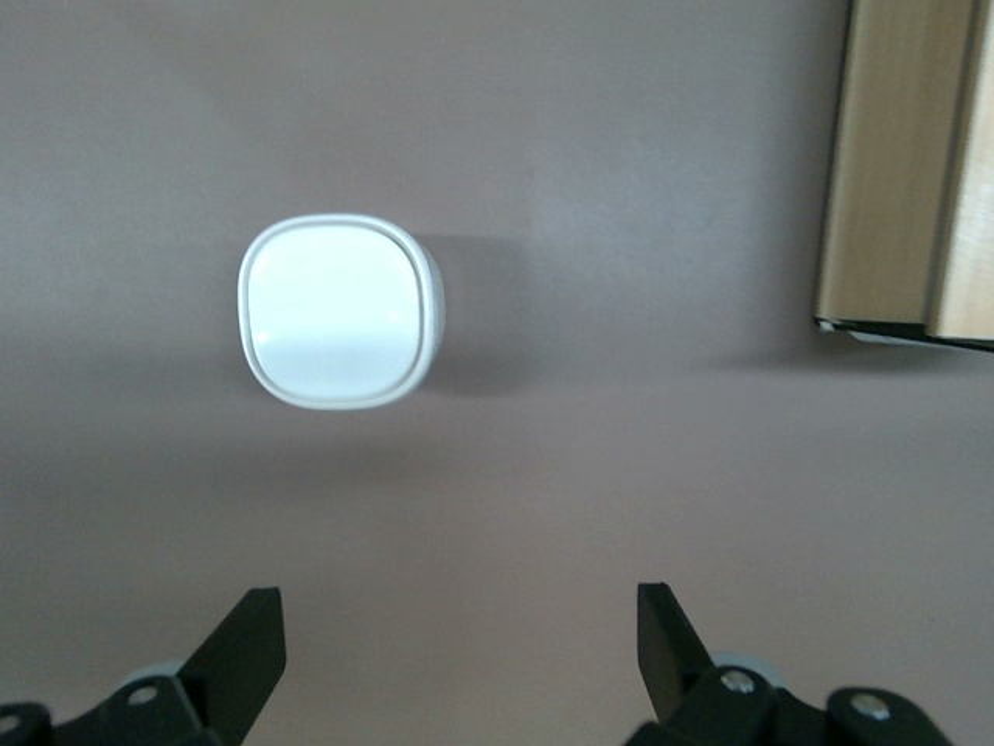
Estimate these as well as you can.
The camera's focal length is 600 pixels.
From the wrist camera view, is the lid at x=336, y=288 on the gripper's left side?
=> yes
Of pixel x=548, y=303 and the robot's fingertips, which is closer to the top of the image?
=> pixel x=548, y=303
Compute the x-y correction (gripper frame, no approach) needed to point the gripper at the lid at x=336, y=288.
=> left by 10.2 centimetres / up by 7.8 centimetres
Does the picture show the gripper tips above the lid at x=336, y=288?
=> no
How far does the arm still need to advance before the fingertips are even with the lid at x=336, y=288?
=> roughly 25.2 centimetres
